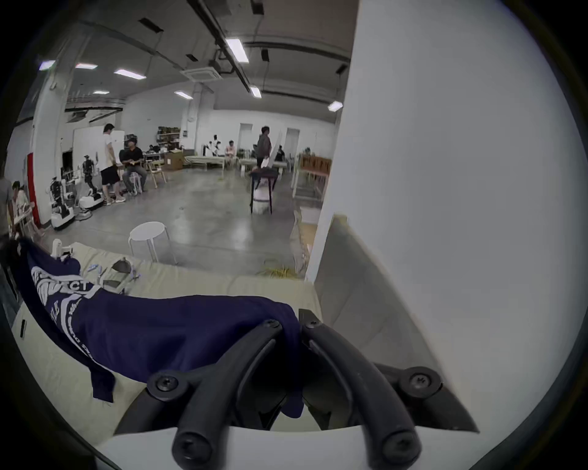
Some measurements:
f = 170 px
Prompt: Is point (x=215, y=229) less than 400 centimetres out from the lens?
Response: Yep

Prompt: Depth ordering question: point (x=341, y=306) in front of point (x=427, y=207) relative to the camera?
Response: Nope

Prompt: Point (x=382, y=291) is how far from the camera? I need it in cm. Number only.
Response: 35.3

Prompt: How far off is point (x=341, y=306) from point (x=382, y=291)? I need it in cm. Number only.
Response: 20.8

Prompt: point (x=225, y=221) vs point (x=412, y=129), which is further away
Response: point (x=225, y=221)

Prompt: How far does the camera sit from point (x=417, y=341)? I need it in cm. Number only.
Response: 22.2

